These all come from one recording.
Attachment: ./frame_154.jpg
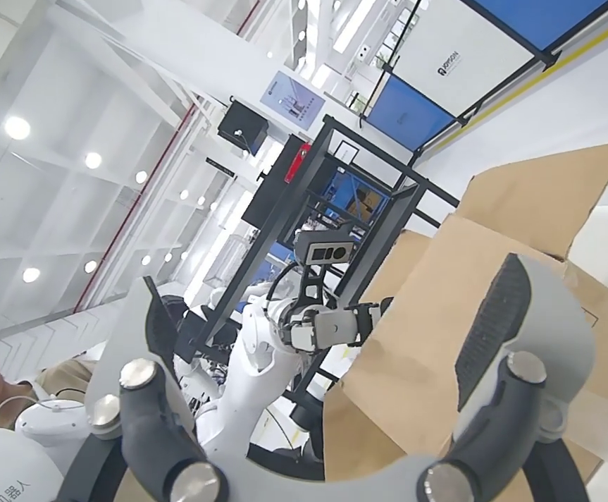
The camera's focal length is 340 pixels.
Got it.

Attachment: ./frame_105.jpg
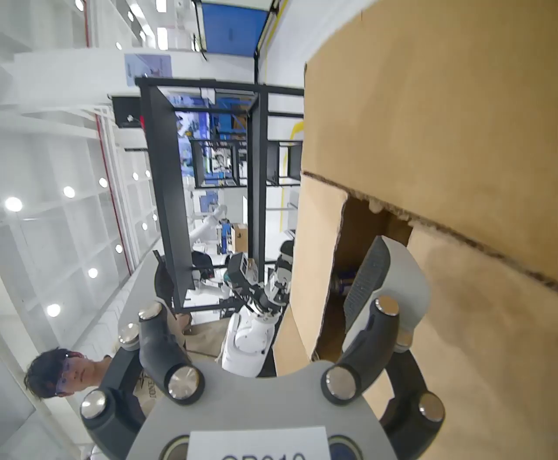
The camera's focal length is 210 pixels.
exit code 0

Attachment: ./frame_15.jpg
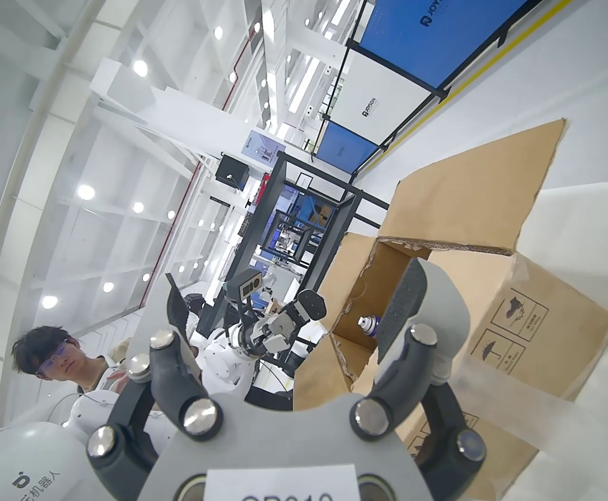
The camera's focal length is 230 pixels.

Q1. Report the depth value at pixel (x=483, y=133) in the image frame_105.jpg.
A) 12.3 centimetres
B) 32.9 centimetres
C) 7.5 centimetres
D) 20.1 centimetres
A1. C)

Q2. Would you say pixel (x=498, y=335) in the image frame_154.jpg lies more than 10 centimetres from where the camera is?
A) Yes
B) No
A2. B)

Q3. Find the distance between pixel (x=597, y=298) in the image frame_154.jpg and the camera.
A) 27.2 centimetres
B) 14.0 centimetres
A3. A)

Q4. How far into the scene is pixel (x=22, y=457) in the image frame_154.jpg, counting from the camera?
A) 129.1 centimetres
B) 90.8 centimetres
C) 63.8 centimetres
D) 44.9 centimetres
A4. D)

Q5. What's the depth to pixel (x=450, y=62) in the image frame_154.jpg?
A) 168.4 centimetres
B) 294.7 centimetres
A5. B)

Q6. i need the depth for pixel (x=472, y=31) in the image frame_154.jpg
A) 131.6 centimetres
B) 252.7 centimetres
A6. B)

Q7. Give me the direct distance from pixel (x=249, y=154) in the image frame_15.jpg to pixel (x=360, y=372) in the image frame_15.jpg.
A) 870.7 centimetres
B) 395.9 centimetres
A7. B)

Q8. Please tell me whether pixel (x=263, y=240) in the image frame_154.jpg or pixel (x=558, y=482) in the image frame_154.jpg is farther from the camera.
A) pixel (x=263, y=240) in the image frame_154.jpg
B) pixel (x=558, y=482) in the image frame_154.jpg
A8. A)

